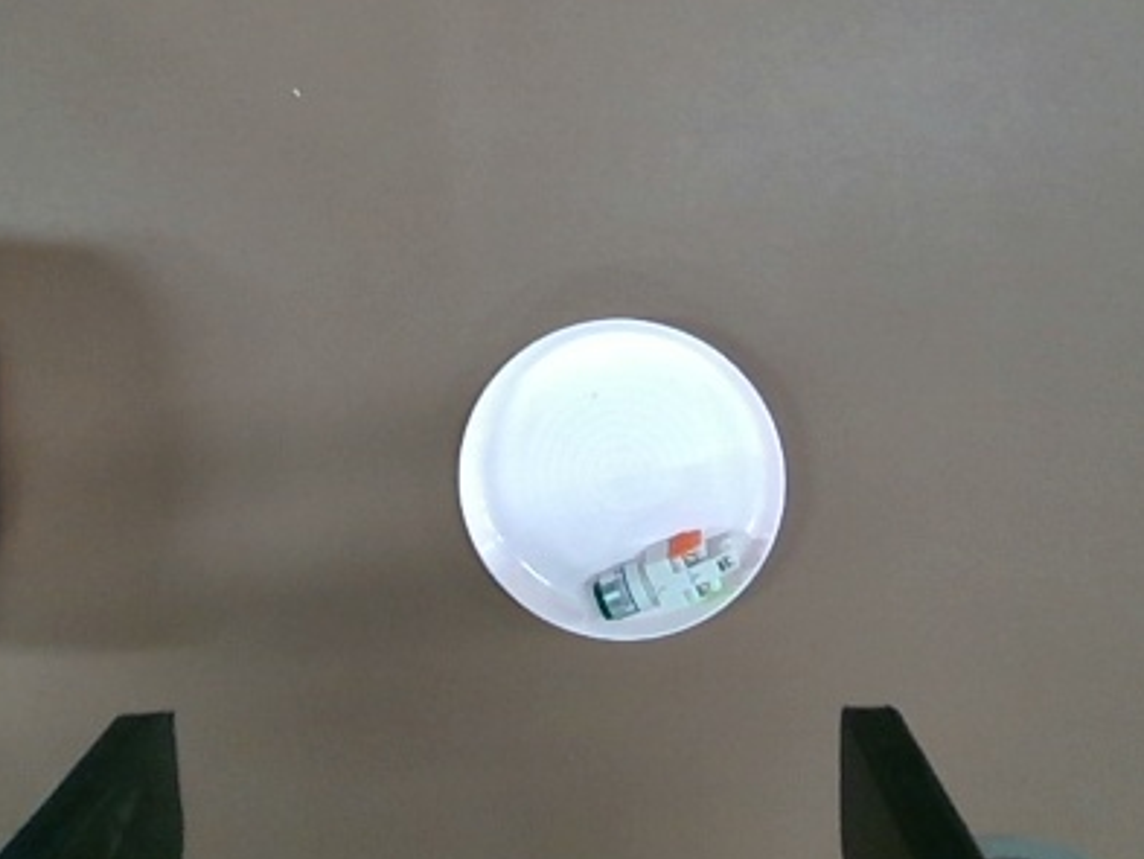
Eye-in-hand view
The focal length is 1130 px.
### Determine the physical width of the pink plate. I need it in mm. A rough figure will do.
185 millimeters.

